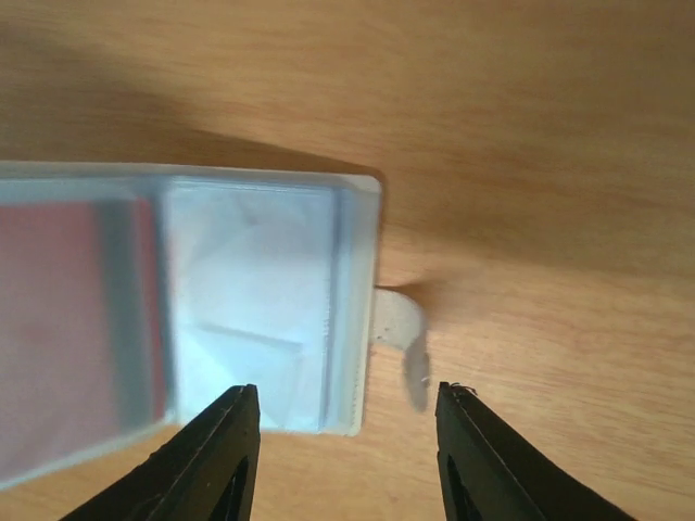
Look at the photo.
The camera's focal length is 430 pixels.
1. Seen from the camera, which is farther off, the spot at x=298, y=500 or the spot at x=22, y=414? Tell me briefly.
My answer is the spot at x=298, y=500.
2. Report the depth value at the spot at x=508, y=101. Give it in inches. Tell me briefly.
Somewhere near 5.3 inches.
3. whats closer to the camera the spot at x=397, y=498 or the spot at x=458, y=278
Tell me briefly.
The spot at x=458, y=278 is the nearer one.
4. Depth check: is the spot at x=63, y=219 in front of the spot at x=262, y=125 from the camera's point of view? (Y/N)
Y
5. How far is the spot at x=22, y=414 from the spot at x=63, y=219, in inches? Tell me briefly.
approx 2.3 inches
